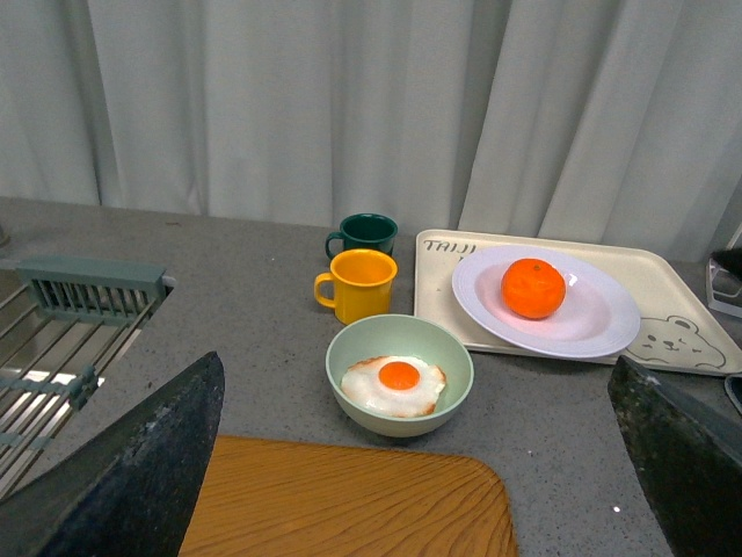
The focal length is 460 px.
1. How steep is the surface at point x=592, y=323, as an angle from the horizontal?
16 deg
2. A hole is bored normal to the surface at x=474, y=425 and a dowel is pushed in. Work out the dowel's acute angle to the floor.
90 deg
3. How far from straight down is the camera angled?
57 deg
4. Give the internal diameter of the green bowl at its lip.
127 mm
